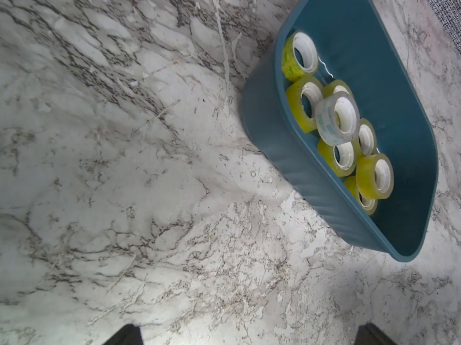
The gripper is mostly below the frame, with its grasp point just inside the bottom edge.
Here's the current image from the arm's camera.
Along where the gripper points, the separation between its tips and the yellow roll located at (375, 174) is 7.3 inches.
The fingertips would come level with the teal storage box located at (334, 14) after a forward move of 8.2 inches.
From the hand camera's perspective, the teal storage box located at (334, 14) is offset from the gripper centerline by 5.3 inches up.
